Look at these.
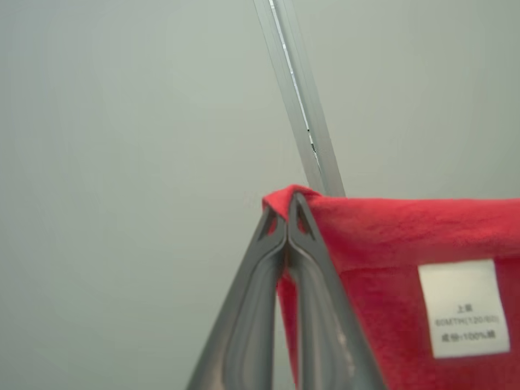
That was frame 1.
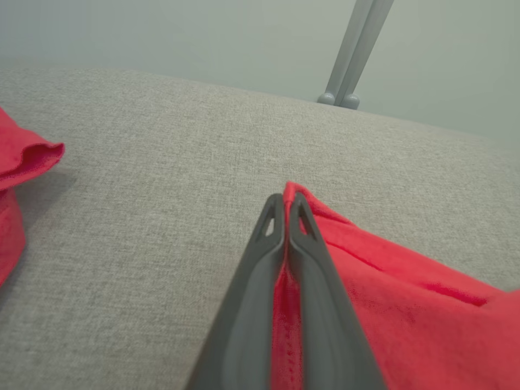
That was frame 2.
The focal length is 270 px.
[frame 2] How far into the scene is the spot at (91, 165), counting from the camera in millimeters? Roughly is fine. 173 mm
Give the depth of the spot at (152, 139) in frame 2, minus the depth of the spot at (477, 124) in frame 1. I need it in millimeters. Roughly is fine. -380 mm
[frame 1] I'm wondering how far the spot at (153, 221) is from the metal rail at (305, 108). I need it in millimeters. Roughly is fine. 377 mm
